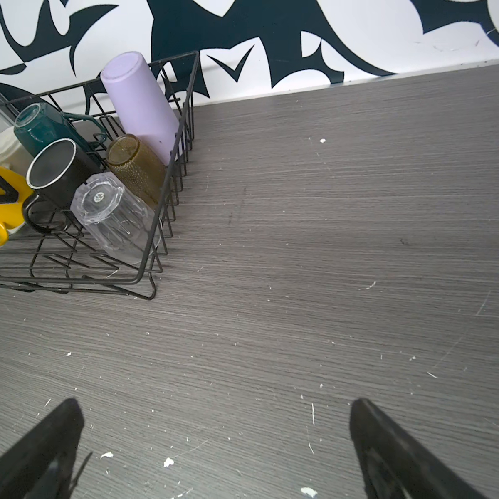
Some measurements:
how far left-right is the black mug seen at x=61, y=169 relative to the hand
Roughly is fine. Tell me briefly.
Roughly 8 inches left for the black mug seen at x=61, y=169.
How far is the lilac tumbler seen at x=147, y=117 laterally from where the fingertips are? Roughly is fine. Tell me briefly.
For the lilac tumbler seen at x=147, y=117: 4 inches left.
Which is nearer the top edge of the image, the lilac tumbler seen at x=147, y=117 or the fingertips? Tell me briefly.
The lilac tumbler seen at x=147, y=117 is nearer the top of the image than the fingertips.
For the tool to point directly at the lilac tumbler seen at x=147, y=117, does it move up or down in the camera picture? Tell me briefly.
Up from the camera's view.
